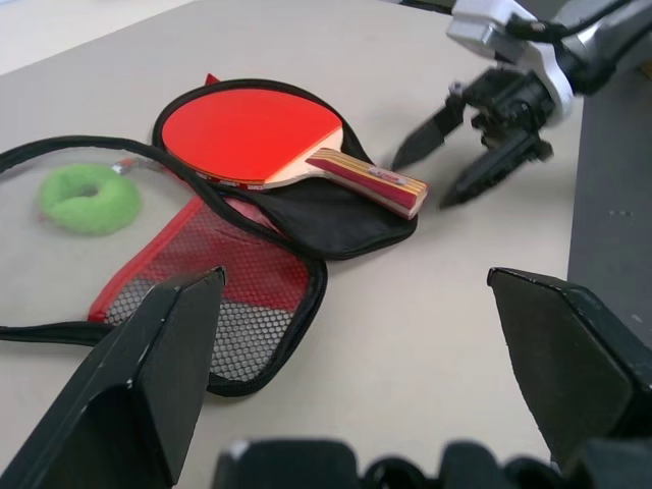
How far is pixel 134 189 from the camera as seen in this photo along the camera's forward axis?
0.997 ft

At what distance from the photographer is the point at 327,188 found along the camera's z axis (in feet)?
1.065

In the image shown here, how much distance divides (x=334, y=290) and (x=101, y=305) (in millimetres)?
143

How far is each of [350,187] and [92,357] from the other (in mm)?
271

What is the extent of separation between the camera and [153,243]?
10.50 inches

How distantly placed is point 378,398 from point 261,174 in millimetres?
191

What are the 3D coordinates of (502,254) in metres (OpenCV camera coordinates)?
(0.138, 0.006, 0.307)

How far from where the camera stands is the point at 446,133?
337mm

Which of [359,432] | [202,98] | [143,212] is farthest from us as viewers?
[202,98]

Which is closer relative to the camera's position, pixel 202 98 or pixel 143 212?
pixel 143 212

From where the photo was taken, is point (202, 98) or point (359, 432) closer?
point (359, 432)

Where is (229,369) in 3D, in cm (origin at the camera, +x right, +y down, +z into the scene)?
(-5.1, 6.7, 21.7)

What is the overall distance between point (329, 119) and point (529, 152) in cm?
18.4

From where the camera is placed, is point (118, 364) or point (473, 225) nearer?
point (118, 364)

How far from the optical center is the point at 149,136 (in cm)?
36.6

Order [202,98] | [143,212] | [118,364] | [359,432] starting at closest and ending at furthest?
[118,364]
[359,432]
[143,212]
[202,98]

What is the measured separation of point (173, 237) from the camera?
0.272 meters

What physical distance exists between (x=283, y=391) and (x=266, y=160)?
192mm

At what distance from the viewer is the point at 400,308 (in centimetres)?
27.1

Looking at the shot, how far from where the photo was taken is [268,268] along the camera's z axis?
264mm

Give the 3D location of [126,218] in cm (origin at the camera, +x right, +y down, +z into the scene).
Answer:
(-14.1, -2.0, 28.5)

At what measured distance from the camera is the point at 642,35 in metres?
0.263

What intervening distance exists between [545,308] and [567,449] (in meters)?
0.026
